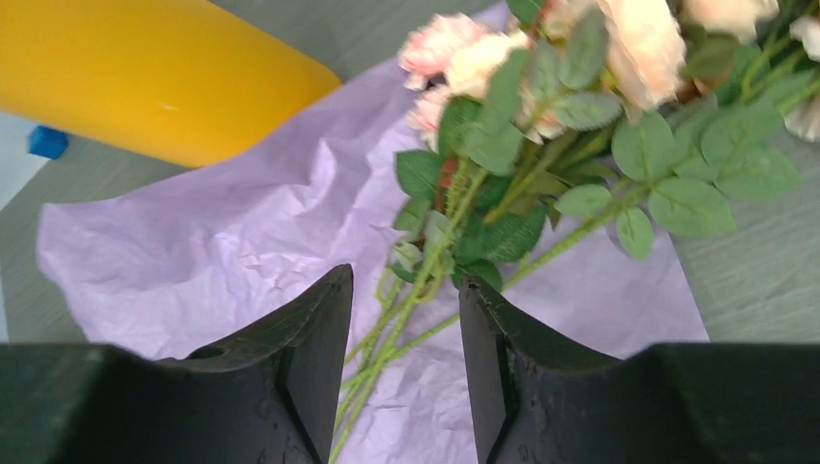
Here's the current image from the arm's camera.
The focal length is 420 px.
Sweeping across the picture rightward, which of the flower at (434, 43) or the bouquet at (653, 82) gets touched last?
the bouquet
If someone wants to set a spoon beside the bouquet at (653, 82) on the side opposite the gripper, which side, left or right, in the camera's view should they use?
right
